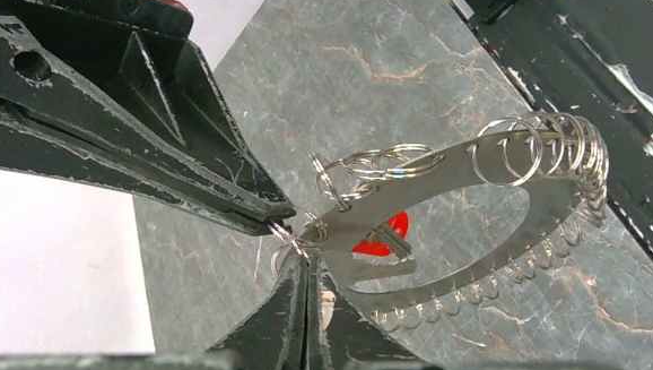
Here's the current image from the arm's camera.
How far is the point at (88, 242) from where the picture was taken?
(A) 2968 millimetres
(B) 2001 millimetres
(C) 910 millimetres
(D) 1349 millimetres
C

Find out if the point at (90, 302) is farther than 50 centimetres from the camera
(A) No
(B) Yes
B

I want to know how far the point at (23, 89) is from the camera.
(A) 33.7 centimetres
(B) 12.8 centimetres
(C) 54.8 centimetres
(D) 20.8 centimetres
B

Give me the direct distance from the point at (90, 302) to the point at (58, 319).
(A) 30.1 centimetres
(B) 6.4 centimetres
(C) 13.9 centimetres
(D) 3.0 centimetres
B

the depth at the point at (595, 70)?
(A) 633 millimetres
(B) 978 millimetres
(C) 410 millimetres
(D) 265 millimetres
C

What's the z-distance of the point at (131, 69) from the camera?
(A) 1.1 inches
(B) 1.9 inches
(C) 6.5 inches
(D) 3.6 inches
C

